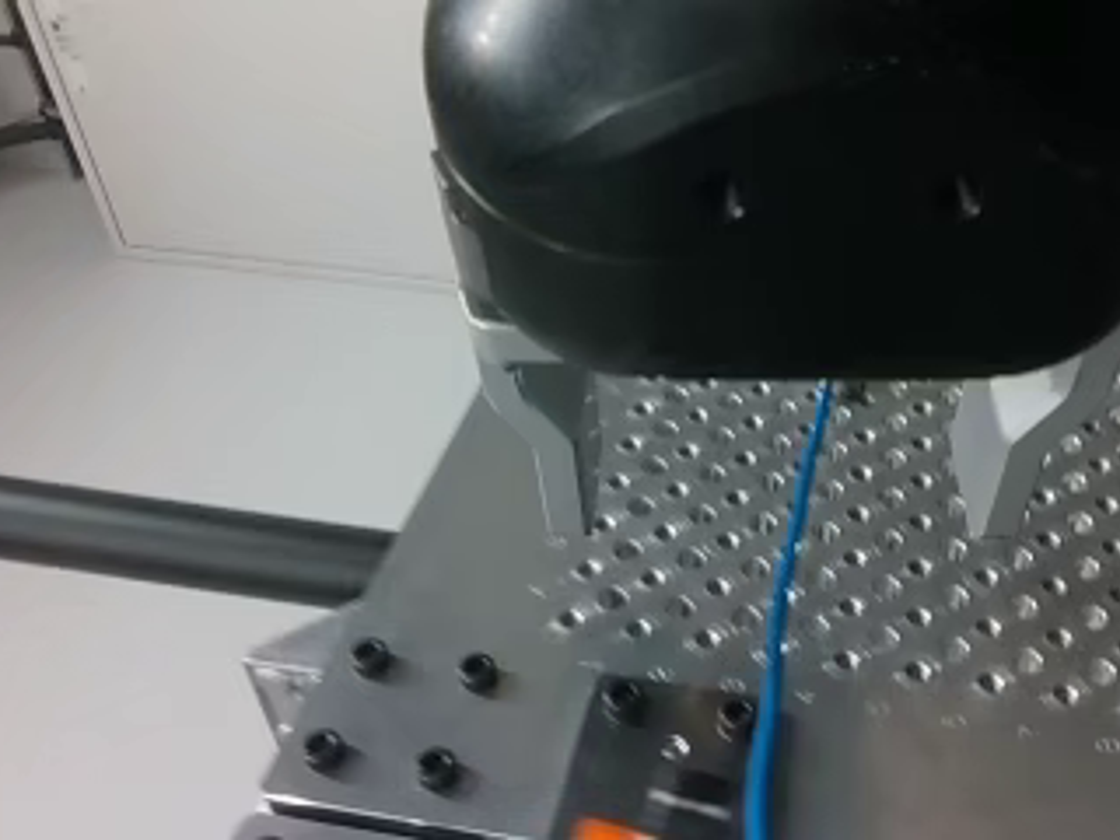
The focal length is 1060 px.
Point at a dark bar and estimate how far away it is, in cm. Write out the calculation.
Location: (141, 533)
Endpoints: (160, 584), (171, 500)
Apparent size = √((171 − 160)² + (584 − 500)²) = 85 px
True size ≈ 2.9 cm
Depth = focal length × true size ÷ apparent size = 1060 × 2.9 ÷ 85 = 36.2 cm
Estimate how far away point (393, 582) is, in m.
0.320
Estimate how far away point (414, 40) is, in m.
1.427
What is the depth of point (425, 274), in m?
1.678
